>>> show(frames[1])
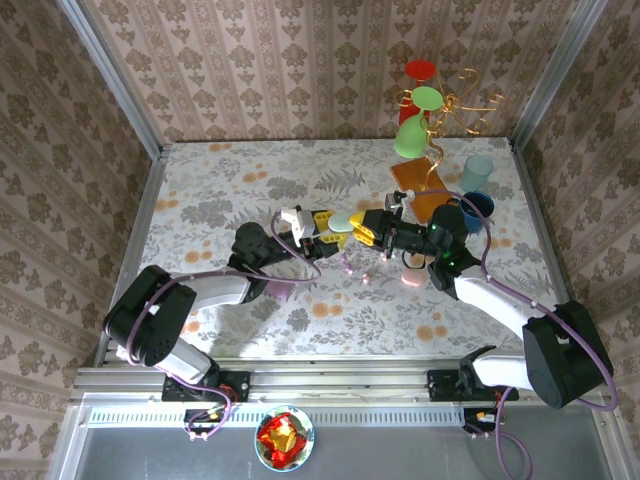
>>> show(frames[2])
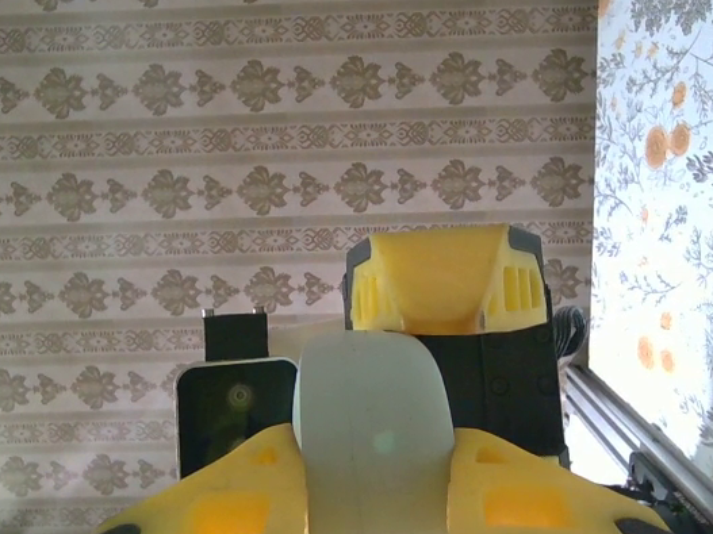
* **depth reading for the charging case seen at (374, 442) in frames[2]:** 9 centimeters
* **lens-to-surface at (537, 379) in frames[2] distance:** 17 centimeters
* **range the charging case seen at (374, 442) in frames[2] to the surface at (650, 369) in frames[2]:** 52 centimeters
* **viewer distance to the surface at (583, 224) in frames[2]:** 73 centimeters
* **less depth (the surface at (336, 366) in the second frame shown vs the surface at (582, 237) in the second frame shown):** The surface at (336, 366) in the second frame shown
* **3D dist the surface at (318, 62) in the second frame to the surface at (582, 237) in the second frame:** 44 centimeters
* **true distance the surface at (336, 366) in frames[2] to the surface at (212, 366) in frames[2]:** 9 centimeters
